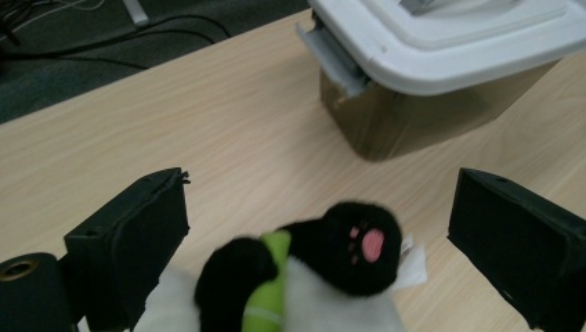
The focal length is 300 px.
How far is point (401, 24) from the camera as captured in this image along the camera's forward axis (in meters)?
0.23

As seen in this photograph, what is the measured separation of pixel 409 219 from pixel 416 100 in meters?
0.12

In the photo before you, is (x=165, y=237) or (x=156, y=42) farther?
(x=156, y=42)

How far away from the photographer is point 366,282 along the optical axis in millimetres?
137

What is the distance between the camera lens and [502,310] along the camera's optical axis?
0.805 feet

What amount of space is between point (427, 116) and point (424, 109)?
0.02 meters

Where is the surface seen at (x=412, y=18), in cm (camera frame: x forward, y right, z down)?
(23.5, 9.4, -11.6)

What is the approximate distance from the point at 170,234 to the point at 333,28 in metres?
0.21

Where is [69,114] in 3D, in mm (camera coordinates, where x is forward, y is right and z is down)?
(348, -261, -61)

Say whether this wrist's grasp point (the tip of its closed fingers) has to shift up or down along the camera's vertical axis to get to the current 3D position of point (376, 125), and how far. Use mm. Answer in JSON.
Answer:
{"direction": "up", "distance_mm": 44}

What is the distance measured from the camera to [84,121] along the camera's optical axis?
343 mm

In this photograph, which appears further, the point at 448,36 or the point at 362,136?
the point at 362,136

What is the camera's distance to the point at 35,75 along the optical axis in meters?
1.28

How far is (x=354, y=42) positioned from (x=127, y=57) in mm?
1461

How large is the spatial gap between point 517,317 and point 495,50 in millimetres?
213

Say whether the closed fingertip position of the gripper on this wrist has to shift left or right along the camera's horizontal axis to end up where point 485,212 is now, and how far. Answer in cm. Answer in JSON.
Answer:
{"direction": "right", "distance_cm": 4.2}

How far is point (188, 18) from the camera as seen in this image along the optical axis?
5.104 feet

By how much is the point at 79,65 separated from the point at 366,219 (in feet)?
5.29

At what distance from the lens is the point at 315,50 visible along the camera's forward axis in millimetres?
247

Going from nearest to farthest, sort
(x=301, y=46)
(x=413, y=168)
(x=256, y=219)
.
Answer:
(x=256, y=219) < (x=413, y=168) < (x=301, y=46)

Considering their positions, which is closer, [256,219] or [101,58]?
[256,219]

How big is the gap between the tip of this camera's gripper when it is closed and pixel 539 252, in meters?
0.07

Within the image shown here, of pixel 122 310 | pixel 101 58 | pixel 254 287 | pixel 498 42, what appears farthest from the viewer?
pixel 101 58

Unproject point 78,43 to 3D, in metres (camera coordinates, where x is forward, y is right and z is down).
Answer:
(1.407, -1.017, -0.580)

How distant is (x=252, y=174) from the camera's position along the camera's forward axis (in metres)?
0.31

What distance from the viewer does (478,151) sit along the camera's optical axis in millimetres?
335

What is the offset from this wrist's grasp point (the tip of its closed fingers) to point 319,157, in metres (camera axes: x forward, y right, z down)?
(0.210, 0.019, -0.017)
